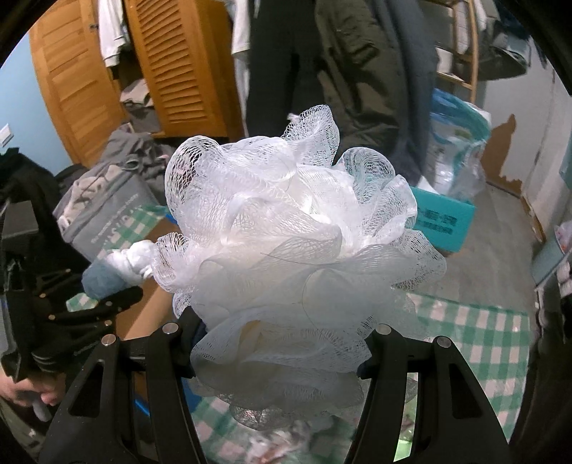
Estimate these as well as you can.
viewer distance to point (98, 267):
163 mm
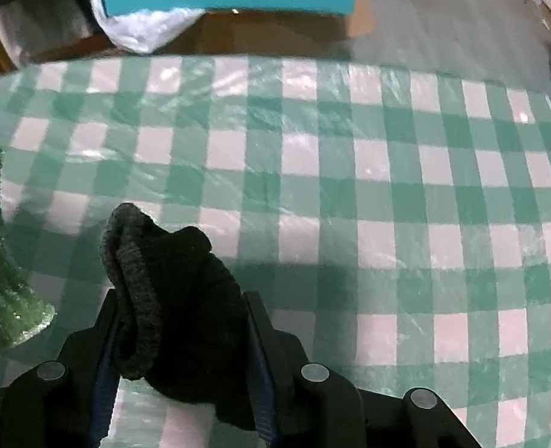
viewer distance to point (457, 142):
303 mm
